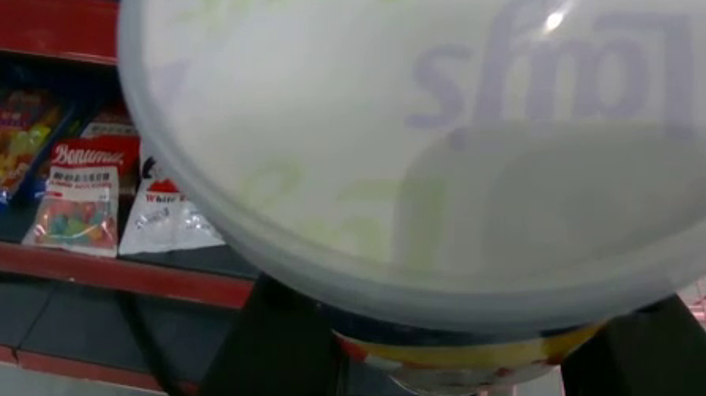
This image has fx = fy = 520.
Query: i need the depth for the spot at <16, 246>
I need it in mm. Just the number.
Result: 730
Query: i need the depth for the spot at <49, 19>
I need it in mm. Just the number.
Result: 344
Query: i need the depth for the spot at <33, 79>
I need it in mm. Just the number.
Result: 851
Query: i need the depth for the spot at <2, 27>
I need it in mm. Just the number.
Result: 355
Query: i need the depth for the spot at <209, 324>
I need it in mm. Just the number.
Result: 1073
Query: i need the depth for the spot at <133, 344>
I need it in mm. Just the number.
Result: 1066
